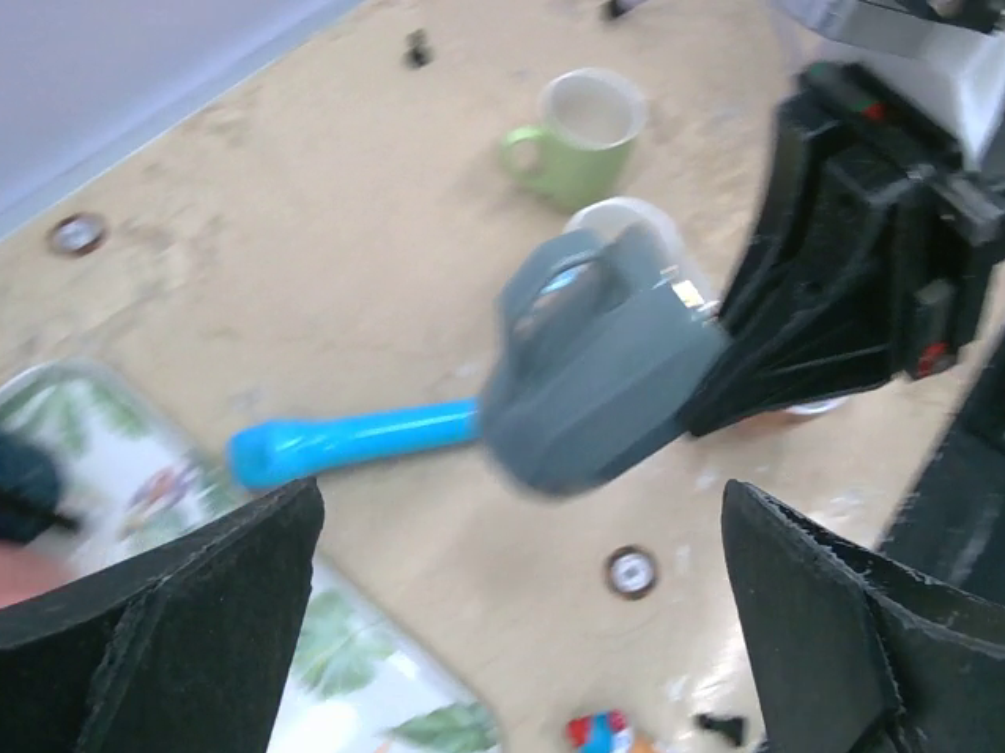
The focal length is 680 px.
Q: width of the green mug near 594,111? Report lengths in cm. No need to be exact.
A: 8cm.
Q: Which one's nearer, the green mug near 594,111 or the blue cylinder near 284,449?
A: The blue cylinder.
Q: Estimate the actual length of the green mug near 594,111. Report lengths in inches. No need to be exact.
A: 5in.
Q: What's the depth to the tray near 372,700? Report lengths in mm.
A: 450mm.
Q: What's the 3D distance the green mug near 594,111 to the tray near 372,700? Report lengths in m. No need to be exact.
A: 0.49m.
